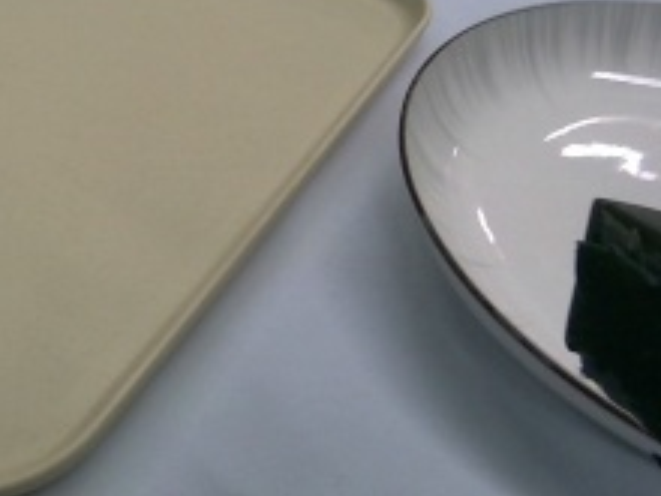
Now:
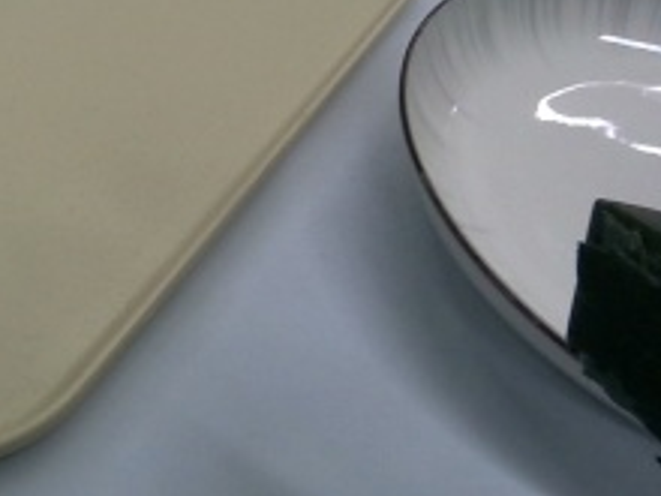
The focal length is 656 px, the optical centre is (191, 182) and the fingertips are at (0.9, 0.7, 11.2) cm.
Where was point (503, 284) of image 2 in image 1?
[504, 318]
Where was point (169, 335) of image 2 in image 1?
[186, 374]
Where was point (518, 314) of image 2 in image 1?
[520, 347]
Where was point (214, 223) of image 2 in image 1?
[227, 266]
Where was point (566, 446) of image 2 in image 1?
[573, 475]
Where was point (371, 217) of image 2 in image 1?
[377, 257]
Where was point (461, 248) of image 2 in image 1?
[461, 283]
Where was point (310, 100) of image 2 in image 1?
[317, 145]
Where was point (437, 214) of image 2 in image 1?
[437, 251]
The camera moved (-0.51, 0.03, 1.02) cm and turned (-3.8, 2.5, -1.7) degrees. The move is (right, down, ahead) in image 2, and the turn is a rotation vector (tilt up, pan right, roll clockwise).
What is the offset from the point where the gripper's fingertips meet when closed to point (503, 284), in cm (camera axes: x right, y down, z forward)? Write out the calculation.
Same point in image 1: (504, 318)
Lens distortion: small
With the camera's turn undone = (504, 318) rotated by (3.8, -2.5, 1.7) degrees = (463, 279)
Disparity in x = 463 - 503 = -40 px
Pixels from centre = 463 - 191 = 272 px
Depth = (focal length * move right - pixels from centre * move ahead) / disparity = (656 * (-0.51) - 272 * 1.02) / (-40) = (-334.56 - 277.44) / (-40) = -612 / (-40) = 15.3 cm
Right of the camera = (x - centre x) * depth / focal length = (503 - 191) * 15.3 / 656 = 7.3 cm
Down from the camera = (y - centre y) * depth / focal length = (284 - 182) * 15.3 / 656 = 2.4 cm
Offset = (right, down, depth) - fingertips = (7.3, 2.4, 15.3) - (0.9, 0.7, 11.2) = (6.4, 1.7, 4.1) cm
Is that point where the fingertips would close? no
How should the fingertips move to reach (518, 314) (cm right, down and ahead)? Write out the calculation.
Same point in image 1: (520, 347)
Lens distortion: small
With the camera's turn undone = (520, 347) rotated by (3.8, -2.5, 1.7) degrees = (476, 307)
Disparity in x = 476 - 518 = -42 px
Pixels from centre = 476 - 191 = 285 px
Depth = (focal length * move right - pixels from centre * move ahead) / disparity = (656 * (-0.51) - 285 * 1.02) / (-42) = (-334.56 - 290.7) / (-42) = -625.26 / (-42) = 14.9 cm
Right of the camera = (x - centre x) * depth / focal length = (518 - 191) * 14.9 / 656 = 7.4 cm
Down from the camera = (y - centre y) * depth / focal length = (314 - 182) * 14.9 / 656 = 3.0 cm
Offset = (right, down, depth) - fingertips = (7.4, 3.0, 14.9) - (0.9, 0.7, 11.2) = (6.5, 2.3, 3.7) cm
Is that point where the fingertips would close? no
